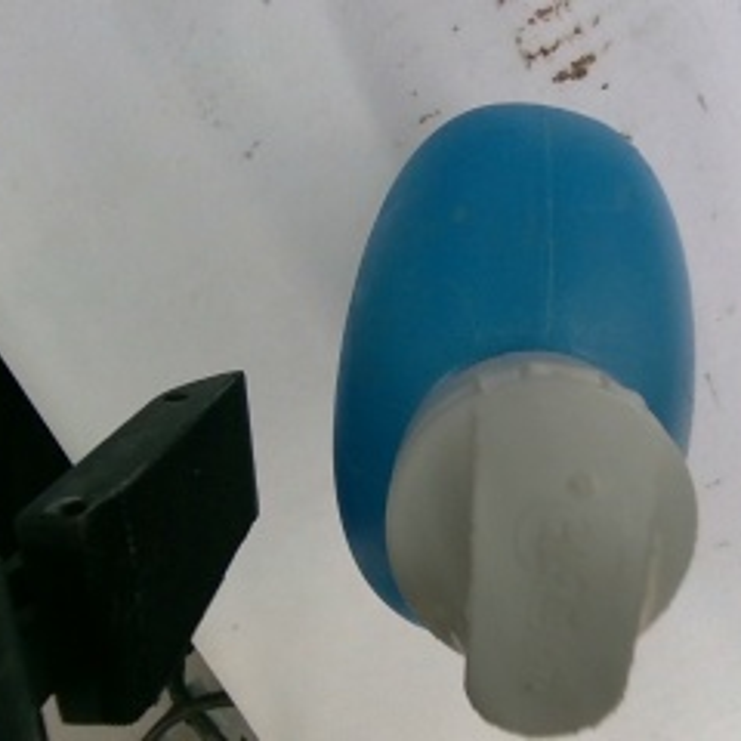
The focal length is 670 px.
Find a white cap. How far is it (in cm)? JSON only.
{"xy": [538, 498], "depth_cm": 6.4}
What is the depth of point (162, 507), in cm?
7.6
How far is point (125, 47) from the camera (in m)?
0.231
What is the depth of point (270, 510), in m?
0.268
